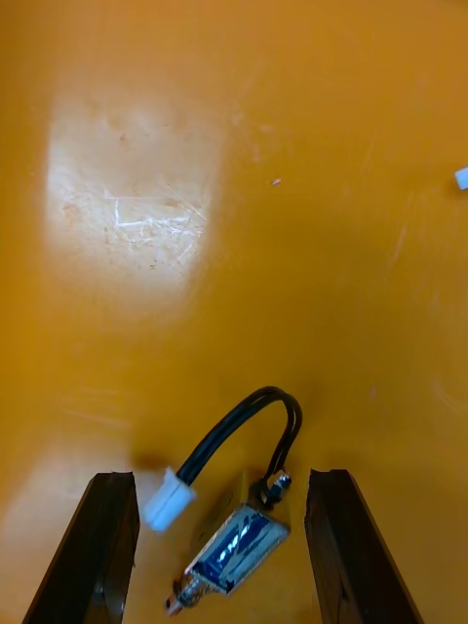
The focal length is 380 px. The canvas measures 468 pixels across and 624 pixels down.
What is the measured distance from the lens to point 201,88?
102 mm

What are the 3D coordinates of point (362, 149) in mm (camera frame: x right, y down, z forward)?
(37, -41, 103)

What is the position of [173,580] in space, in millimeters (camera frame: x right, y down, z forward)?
(-16, 89, 121)

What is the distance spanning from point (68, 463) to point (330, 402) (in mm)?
81

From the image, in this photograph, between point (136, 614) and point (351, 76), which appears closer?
point (351, 76)

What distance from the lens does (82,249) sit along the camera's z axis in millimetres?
108

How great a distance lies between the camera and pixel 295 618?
0.121 m

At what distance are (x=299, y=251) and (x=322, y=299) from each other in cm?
1.5

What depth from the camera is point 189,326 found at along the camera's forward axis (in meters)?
0.110

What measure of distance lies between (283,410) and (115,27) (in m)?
0.115

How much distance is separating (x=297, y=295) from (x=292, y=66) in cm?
6.1

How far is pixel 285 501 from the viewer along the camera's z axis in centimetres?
11.1

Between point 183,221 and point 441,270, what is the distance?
73 millimetres

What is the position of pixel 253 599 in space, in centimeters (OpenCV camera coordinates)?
(0.9, 9.5, 12.1)

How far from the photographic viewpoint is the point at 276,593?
12.1 cm

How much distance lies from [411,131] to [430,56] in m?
0.019

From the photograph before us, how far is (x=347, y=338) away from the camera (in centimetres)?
10.9

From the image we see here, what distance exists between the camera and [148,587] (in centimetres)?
12.2

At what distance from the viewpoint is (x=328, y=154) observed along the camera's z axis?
0.103 meters

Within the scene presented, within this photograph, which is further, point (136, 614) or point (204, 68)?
point (136, 614)
